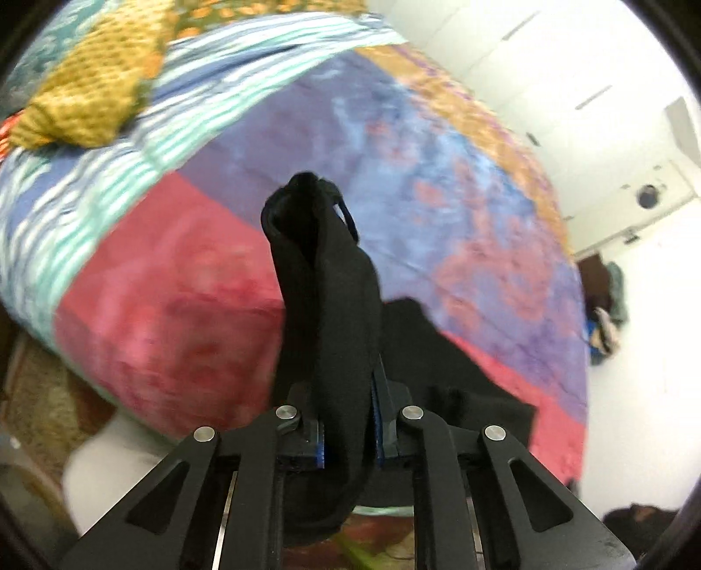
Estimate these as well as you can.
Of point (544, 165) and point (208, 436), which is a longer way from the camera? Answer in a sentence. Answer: Comparing point (208, 436) and point (544, 165), the more distant object is point (544, 165).
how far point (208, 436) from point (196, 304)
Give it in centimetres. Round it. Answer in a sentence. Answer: distance from point (208, 436) to point (196, 304) is roughly 19 cm
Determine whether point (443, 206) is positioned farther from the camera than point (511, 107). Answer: no
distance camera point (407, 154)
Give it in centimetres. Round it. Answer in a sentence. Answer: The distance from the camera to point (407, 154) is 47 cm.
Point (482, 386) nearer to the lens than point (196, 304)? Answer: no
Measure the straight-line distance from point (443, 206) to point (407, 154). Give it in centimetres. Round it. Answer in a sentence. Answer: Going straight from point (443, 206) to point (407, 154) covers 13 cm.
